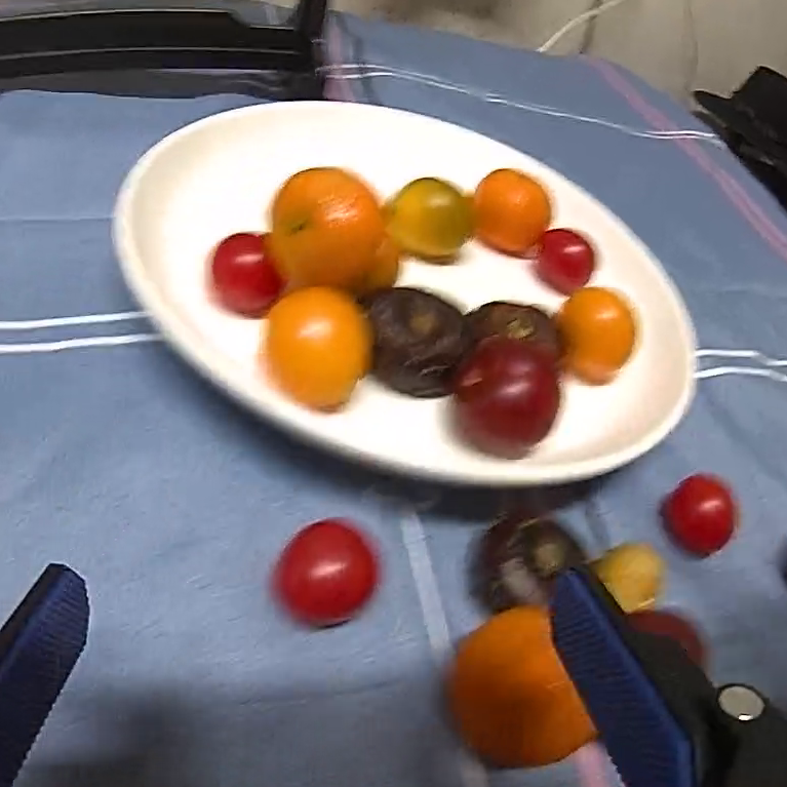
Q: If the robot grabbed the red tomato at 326,574 when it meant to grab the dark fruit at 525,554, did it err to the right or left?
(A) left
(B) right
A: A
Q: With x set to the red tomato at 326,574's center column, would img[:, x:] contain the small yellow fruit at 635,574's center?
(A) no
(B) yes
A: B
Q: If a crop mistakenly cut the small yellow fruit at 635,574 out of the photo, which half was kept, right or left?
(A) left
(B) right
A: A
Q: Pushing the white plate at 212,162 leftward: does that bring it nearer the image centre?
(A) yes
(B) no
A: B
